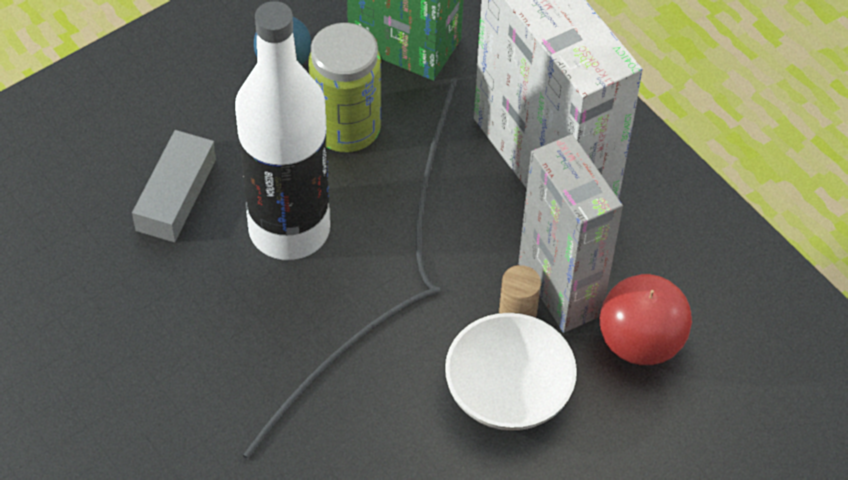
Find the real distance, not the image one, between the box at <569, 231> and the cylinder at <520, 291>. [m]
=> 0.10 meters.
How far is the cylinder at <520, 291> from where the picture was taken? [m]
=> 1.64 meters.
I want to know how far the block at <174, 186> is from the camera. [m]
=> 1.72 meters.
